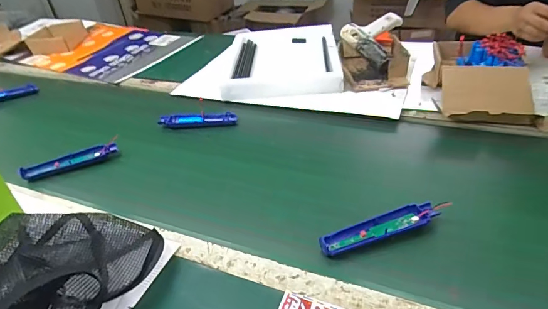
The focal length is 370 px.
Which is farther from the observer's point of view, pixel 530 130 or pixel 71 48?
pixel 71 48

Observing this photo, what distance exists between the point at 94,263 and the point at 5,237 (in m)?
0.136

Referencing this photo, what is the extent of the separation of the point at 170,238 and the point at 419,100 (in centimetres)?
58.1

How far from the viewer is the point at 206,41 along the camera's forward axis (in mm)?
1254

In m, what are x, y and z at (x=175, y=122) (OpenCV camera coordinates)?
(-0.216, -0.070, 0.813)

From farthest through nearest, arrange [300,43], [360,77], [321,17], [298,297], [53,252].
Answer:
[321,17], [300,43], [360,77], [53,252], [298,297]

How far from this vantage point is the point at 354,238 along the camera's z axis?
0.506 metres

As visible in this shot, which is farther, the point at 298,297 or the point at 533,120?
the point at 533,120

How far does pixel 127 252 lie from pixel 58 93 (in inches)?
29.44

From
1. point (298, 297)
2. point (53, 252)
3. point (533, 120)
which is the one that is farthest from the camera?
point (533, 120)

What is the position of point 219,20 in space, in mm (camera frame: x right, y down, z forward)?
(-388, -947, 2615)

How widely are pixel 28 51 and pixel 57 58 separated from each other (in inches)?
6.99

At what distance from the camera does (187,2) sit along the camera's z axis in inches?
103.88

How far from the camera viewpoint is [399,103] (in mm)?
781

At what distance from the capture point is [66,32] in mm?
1417

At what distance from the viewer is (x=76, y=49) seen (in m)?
1.300

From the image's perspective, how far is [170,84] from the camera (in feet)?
3.243

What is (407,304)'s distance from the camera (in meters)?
0.425

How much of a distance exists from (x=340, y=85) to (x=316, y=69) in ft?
0.404

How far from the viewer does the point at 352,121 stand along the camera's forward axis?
2.586 feet

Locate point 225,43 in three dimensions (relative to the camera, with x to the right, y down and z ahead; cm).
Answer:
(-16.4, -37.3, 124.6)

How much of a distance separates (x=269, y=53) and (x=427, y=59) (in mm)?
426
